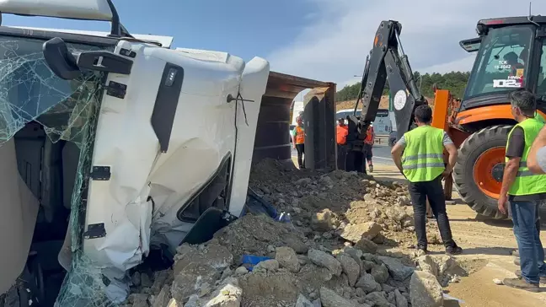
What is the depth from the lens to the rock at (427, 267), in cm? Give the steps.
Edge pixels: (416, 258), (438, 269)
True size across the line of sight ≈ 17.8 cm
Size in pixels = sqrt((438 - 416)^2 + (269 - 258)^2) = 25 px
Focal length ≈ 470 px
Depth = focal length * true size / size in pixels = 470 * 17.8 / 25 = 334.6 cm
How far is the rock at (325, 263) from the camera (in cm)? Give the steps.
Edge pixels: (307, 251), (342, 270)
True size across the line of sight ≈ 24.2 cm
Size in pixels = sqrt((342 - 307)^2 + (270 - 251)^2) = 40 px
Depth = focal length * true size / size in pixels = 470 * 24.2 / 40 = 284.4 cm
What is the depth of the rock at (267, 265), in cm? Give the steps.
Edge pixels: (253, 266), (279, 266)
True size across the line of sight ≈ 14.6 cm
Size in pixels = 279 - 253 = 26 px
Depth = focal length * true size / size in pixels = 470 * 14.6 / 26 = 263.9 cm
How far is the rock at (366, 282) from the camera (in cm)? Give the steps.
Edge pixels: (359, 278), (380, 289)
True size across the line of sight ≈ 15.3 cm
Size in pixels = sqrt((380 - 359)^2 + (289 - 278)^2) = 24 px
Depth = focal length * true size / size in pixels = 470 * 15.3 / 24 = 299.6 cm
